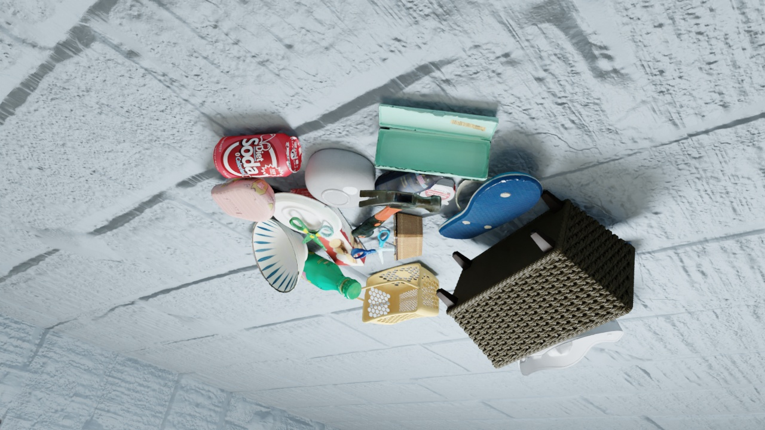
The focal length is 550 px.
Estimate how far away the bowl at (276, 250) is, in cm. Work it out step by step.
Edges: (279, 222), (279, 292)
Actual span ≈ 15.9 cm
Apparent span = 292 - 222 = 70 px
Distance = focal length × actual span / apparent span = 550 × 15.9 / 70 = 124.9 cm
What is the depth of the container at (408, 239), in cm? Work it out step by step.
Edges: (407, 213), (407, 258)
Actual span ≈ 9.5 cm
Apparent span = 258 - 213 = 45 px
Distance = focal length × actual span / apparent span = 550 × 9.5 / 45 = 116.1 cm
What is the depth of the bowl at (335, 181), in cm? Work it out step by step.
Edges: (304, 176), (375, 176)
Actual span ≈ 13.2 cm
Apparent span = 375 - 304 = 71 px
Distance = focal length × actual span / apparent span = 550 × 13.2 / 71 = 102.3 cm
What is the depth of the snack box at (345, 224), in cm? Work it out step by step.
Edges: (306, 187), (354, 265)
Actual span ≈ 19.8 cm
Apparent span = √((354 - 306)² + (265 - 187)²) = 92 px
Distance = focal length × actual span / apparent span = 550 × 19.8 / 92 = 118.4 cm
